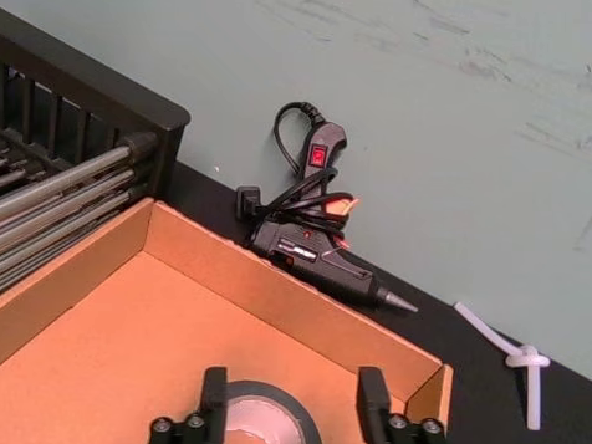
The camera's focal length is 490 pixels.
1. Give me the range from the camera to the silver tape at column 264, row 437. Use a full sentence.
From where the picture was taken, the silver tape at column 264, row 437 is about 23.2 cm away.
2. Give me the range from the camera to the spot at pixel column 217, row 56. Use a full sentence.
The z-distance from the camera to the spot at pixel column 217, row 56 is 36.3 cm.
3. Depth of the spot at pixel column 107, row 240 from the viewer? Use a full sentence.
Seen from the camera, the spot at pixel column 107, row 240 lies at a depth of 25.9 cm.
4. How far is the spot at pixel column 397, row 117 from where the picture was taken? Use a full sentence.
From where the picture was taken, the spot at pixel column 397, row 117 is about 33.3 cm away.
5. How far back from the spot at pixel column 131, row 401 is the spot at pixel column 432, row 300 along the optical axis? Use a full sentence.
The depth of the spot at pixel column 432, row 300 exceeds that of the spot at pixel column 131, row 401 by 15.3 cm.
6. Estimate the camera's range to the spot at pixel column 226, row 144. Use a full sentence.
The depth of the spot at pixel column 226, row 144 is 39.3 cm.
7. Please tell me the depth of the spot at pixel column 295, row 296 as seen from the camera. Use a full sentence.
The spot at pixel column 295, row 296 lies at roughly 28.3 cm from the camera.
